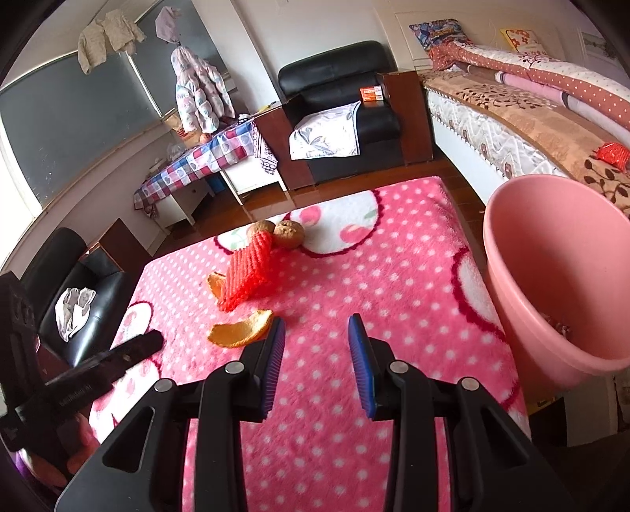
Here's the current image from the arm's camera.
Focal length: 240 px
(1) Depth of the spot at 271,286 from the viewer?
Solution: About 0.26 m
(2) Of the spot at 362,358 and the spot at 121,201, which sits deeper in the scene?
Solution: The spot at 121,201
(3) please estimate depth for the spot at 272,198
Solution: About 1.57 m
(4) In this picture, how far from the camera is the spot at 407,340?
Solution: About 0.16 m
(5) Depth of the spot at 221,114 from the viewer?
Solution: About 1.43 m
(6) distance from the spot at 362,358 to the spot at 121,201?
Solution: About 2.17 m
